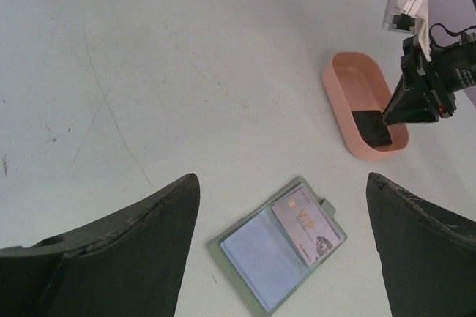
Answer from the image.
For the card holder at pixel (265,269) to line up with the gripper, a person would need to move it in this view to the right.
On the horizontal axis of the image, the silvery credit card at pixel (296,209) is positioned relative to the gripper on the right.
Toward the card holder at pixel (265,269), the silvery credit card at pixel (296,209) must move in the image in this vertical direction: down.
